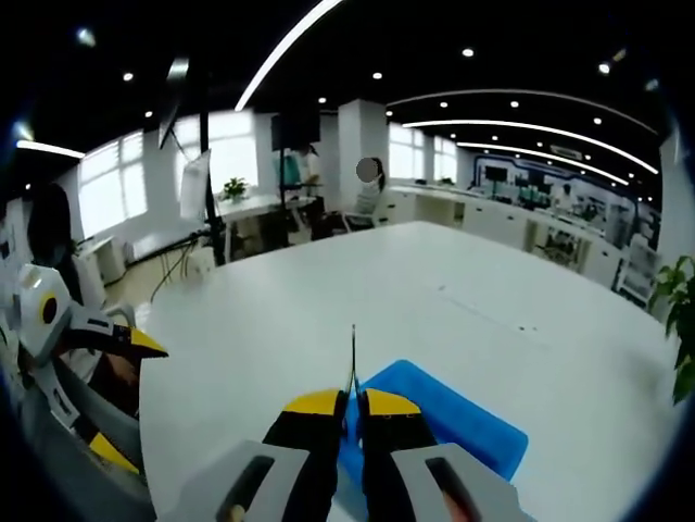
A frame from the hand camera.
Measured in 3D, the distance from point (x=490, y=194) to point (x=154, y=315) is 5.88 m.
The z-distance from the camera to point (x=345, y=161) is 3.90 m.
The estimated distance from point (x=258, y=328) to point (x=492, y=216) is 2.55 m.
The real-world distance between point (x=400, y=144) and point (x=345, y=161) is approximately 1.98 m.
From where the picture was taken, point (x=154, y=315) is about 0.37 m away.
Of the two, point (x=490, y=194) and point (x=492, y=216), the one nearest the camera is point (x=492, y=216).
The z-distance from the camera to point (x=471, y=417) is 0.17 m.
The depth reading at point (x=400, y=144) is 4.87 m.
